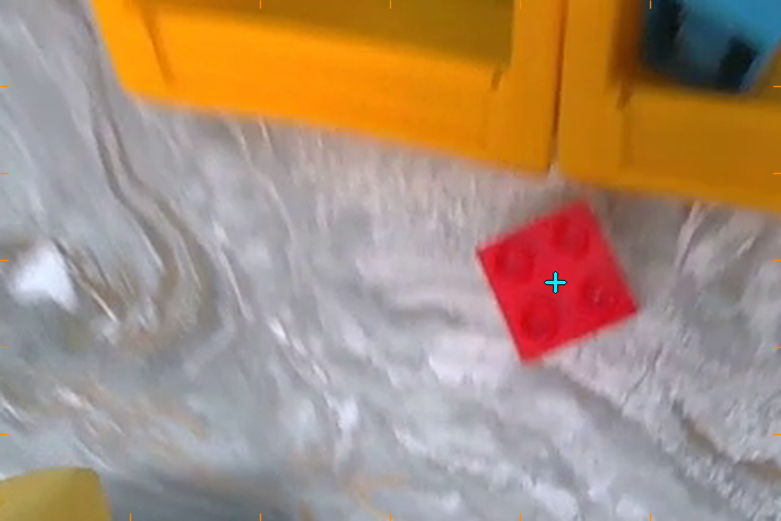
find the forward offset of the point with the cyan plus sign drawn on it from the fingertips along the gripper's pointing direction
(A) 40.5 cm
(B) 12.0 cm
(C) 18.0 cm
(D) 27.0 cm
(B) 12.0 cm
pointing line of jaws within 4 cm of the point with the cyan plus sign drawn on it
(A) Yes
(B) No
(B) No
